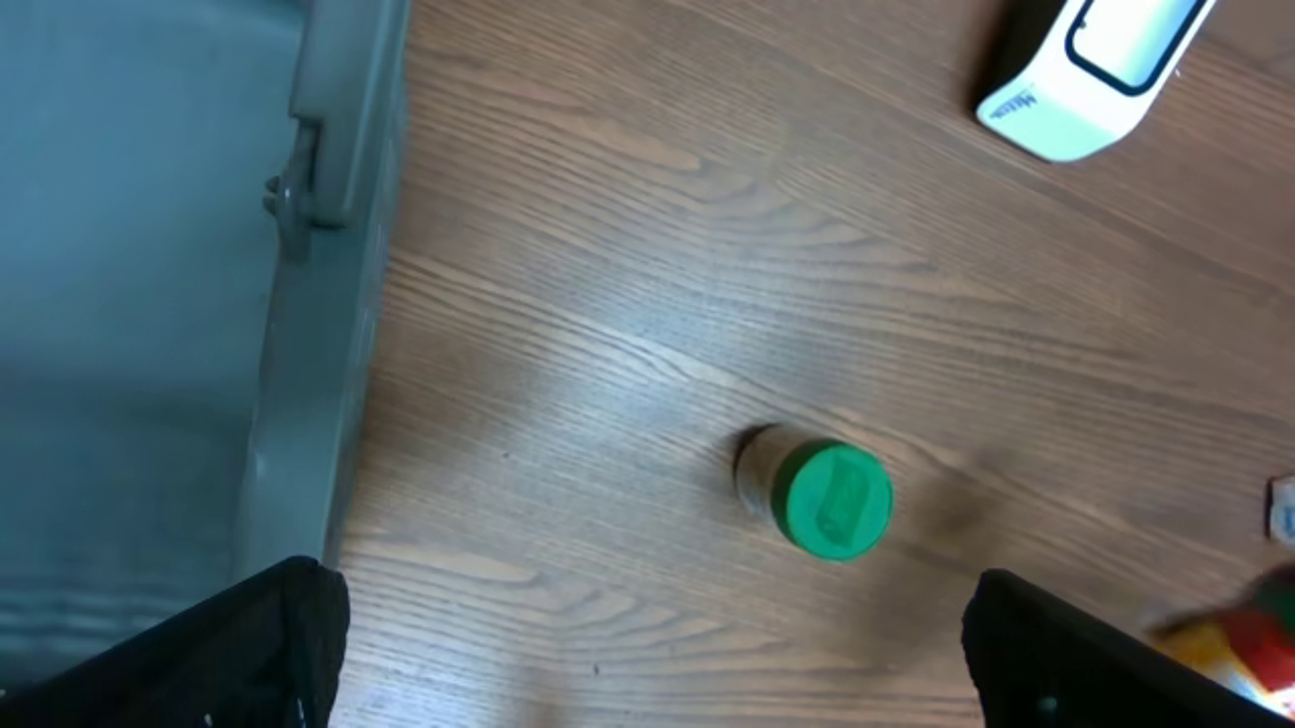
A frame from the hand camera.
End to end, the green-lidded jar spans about 4 in.
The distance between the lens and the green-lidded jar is 14 in.
